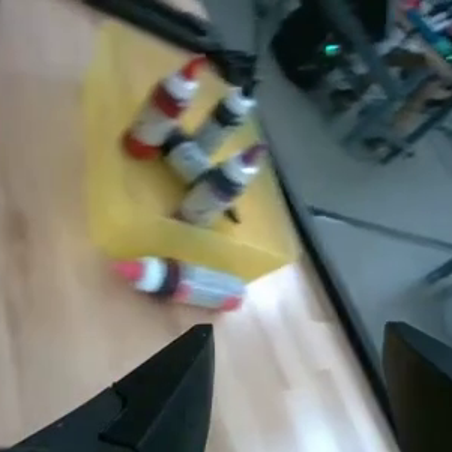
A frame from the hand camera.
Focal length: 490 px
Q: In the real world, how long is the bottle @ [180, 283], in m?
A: 0.115 m.
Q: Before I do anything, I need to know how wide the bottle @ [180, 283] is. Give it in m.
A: 0.031 m.
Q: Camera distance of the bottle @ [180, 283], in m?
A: 0.397 m.
